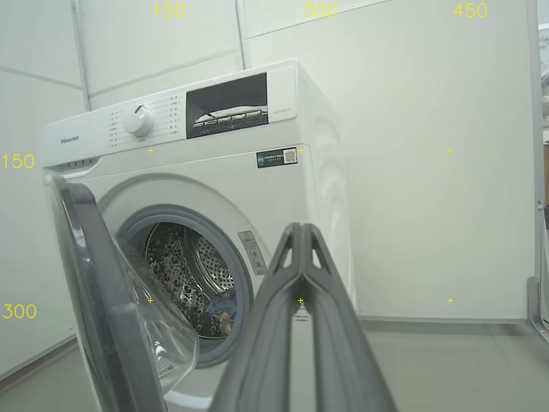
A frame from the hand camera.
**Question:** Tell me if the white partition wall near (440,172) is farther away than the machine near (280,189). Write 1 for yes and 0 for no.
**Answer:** 1

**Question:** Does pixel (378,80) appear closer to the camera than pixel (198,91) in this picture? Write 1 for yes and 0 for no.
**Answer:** 0

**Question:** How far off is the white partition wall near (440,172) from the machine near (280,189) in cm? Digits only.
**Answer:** 71.1

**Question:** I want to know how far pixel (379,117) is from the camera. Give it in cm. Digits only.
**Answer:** 93.7

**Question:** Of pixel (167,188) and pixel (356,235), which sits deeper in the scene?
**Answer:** pixel (356,235)

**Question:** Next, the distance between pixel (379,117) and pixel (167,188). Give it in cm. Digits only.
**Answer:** 72.9

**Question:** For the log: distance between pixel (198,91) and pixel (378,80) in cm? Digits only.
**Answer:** 67.5

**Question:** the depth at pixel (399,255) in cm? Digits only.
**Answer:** 96.5

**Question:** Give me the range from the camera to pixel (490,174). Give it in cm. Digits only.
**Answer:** 85.2

